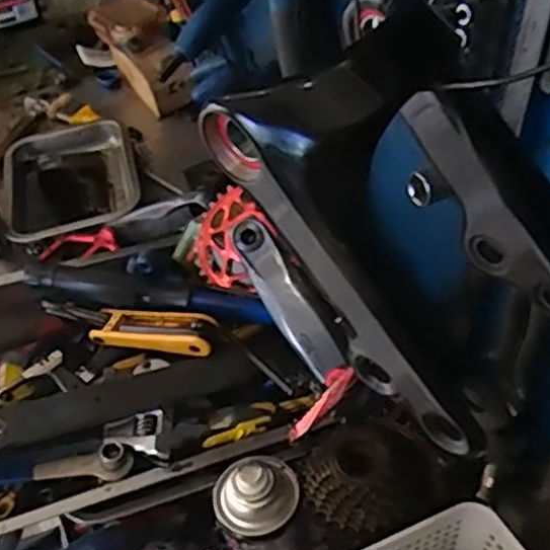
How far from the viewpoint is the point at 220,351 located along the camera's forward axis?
67.6cm

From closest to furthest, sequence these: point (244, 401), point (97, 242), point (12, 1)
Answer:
1. point (244, 401)
2. point (97, 242)
3. point (12, 1)

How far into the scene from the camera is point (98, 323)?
2.377 ft

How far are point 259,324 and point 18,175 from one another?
557 millimetres

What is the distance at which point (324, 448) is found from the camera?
602 millimetres

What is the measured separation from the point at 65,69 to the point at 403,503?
1057 millimetres

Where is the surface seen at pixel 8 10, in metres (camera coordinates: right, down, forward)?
(-0.524, -0.519, 1.412)

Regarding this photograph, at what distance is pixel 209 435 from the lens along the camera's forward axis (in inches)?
25.21

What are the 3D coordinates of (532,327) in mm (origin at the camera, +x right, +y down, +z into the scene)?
(212, 44, 587)

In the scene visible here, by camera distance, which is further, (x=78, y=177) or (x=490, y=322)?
(x=78, y=177)

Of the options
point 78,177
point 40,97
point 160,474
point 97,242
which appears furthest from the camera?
point 40,97

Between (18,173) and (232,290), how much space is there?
0.522 m

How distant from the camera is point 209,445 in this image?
0.634m

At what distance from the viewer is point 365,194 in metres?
0.238

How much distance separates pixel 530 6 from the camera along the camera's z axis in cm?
48.9

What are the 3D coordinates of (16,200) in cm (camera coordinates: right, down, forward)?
(-37.3, -10.8, 103.1)

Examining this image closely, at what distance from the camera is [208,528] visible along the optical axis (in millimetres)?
659

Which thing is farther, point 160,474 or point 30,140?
point 30,140

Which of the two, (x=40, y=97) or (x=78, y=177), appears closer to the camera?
(x=78, y=177)

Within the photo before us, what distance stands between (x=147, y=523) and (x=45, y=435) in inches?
5.09

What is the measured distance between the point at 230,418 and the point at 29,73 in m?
0.935

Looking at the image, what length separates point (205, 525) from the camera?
663 millimetres

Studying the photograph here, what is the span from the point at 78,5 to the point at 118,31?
0.421 meters
